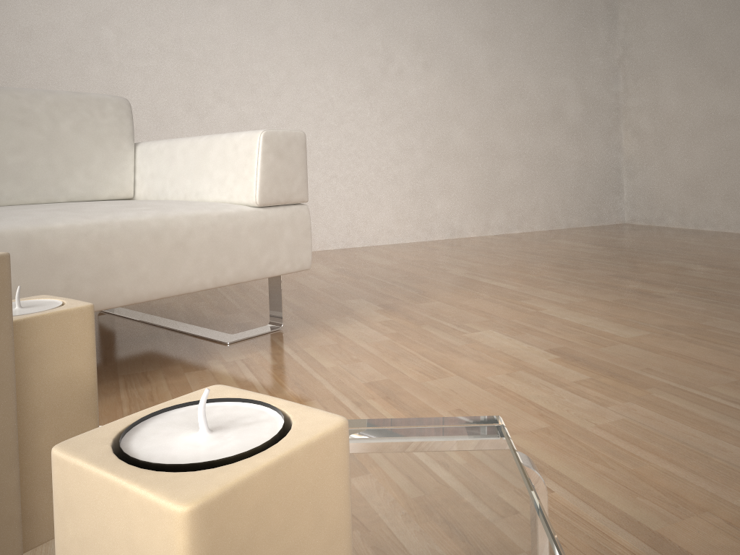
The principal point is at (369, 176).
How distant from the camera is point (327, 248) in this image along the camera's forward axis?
12.0ft

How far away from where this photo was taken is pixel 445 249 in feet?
11.4

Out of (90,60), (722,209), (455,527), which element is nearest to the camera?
(455,527)

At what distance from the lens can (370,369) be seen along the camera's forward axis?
4.80ft

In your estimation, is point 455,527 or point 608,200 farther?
point 608,200

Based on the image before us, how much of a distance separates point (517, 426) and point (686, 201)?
11.4 feet

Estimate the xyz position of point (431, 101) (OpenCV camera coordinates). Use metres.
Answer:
(0.38, -0.46, 3.93)

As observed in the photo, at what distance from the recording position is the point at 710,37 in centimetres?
389

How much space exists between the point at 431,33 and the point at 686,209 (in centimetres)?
200

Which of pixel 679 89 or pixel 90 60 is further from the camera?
pixel 679 89

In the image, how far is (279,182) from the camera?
1.68 metres

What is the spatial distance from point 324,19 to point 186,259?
2.46m

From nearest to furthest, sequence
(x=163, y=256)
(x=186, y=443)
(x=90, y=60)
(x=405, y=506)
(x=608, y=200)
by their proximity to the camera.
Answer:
(x=186, y=443) < (x=405, y=506) < (x=163, y=256) < (x=90, y=60) < (x=608, y=200)

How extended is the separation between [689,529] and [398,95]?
3194 mm

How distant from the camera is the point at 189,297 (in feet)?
7.86

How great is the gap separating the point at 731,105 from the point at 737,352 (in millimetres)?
2751

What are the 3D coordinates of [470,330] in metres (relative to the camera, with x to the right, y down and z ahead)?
(0.28, 0.43, 1.78)

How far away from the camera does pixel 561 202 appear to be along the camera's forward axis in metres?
4.34

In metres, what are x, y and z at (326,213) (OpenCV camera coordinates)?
(-0.25, 0.22, 3.65)

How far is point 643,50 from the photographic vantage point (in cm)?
436

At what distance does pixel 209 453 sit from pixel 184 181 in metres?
1.73

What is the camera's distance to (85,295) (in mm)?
1287
